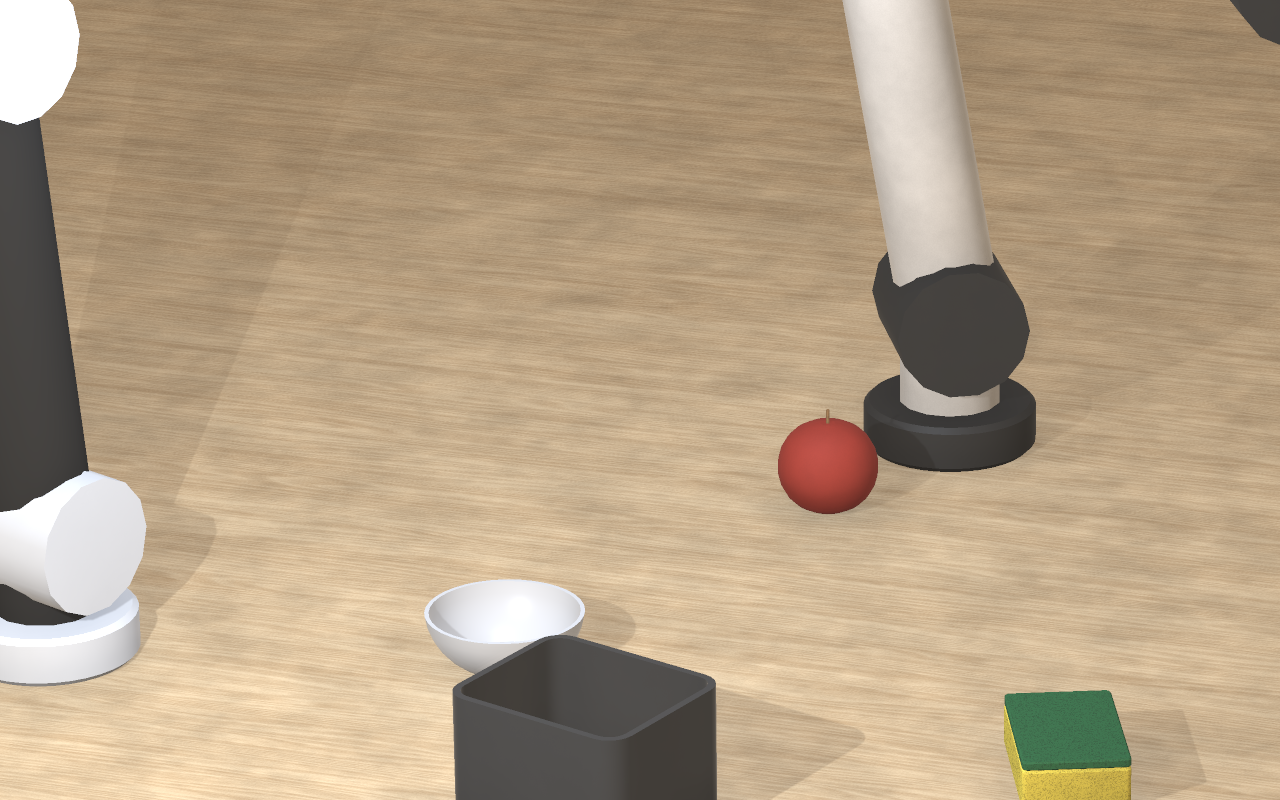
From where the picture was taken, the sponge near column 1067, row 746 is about 376 centimeters away.
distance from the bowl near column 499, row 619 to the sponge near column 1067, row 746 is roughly 45 centimeters
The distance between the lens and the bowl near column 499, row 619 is 401 centimeters.
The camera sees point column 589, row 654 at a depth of 379 centimeters.
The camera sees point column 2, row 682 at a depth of 396 centimeters.
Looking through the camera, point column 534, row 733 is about 368 centimeters away.
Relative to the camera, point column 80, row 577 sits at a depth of 394 centimeters.
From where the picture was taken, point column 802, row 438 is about 419 centimeters away.
